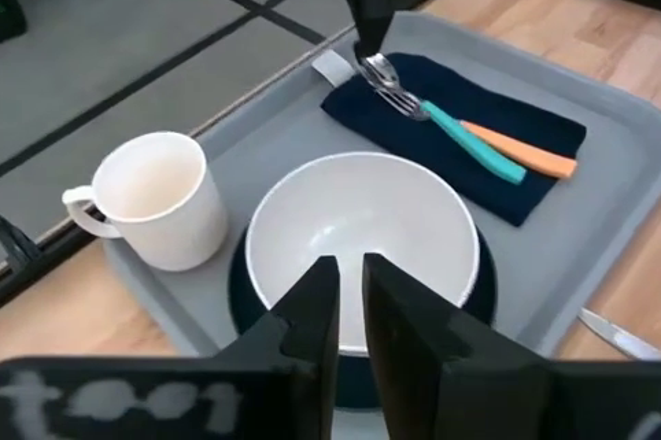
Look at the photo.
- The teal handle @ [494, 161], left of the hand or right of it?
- Hmm, right.
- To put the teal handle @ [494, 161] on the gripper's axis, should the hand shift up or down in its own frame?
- Go down.
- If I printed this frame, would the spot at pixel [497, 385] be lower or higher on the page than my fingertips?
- In the frame, the spot at pixel [497, 385] appears lower than the fingertips.
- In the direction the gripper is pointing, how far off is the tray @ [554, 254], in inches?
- Approximately 8.8 in.
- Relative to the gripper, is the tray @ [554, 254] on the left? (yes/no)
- No.
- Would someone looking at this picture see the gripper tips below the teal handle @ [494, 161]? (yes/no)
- Yes.
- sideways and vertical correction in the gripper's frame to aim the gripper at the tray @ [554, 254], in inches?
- The gripper should go 7.2 in right and 4.3 in down.
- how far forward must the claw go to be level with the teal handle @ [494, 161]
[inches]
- Close to 11.5 in.
